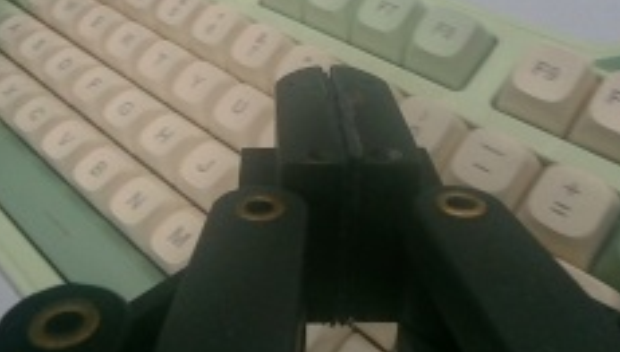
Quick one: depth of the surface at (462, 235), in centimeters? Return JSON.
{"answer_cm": 7.0}
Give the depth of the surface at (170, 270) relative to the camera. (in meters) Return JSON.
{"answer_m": 0.142}
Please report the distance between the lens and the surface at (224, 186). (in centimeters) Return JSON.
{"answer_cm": 15.3}
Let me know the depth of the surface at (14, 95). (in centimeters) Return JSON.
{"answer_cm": 19.2}
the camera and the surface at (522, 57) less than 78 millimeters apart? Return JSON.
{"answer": false}
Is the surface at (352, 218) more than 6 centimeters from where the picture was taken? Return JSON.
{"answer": true}
